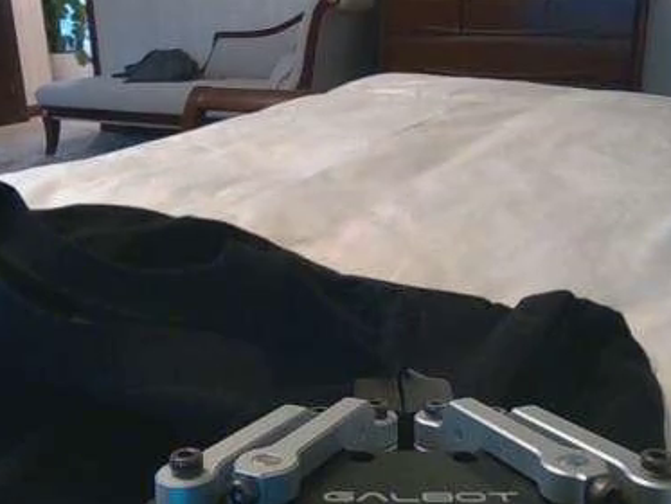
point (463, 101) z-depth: 119.7 cm
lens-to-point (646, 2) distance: 267.0 cm
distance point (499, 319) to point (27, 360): 24.8 cm
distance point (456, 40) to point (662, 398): 287.2 cm
